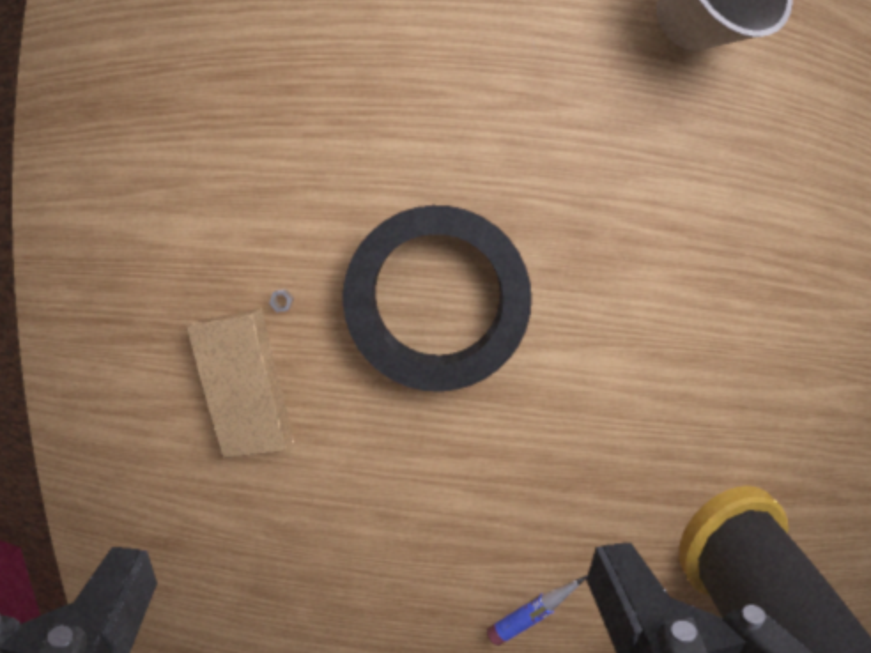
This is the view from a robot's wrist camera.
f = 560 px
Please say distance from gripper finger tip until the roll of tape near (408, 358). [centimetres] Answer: About 23.2 centimeters.
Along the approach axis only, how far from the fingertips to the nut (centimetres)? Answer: About 25.8 centimeters.
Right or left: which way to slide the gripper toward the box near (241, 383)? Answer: Left.
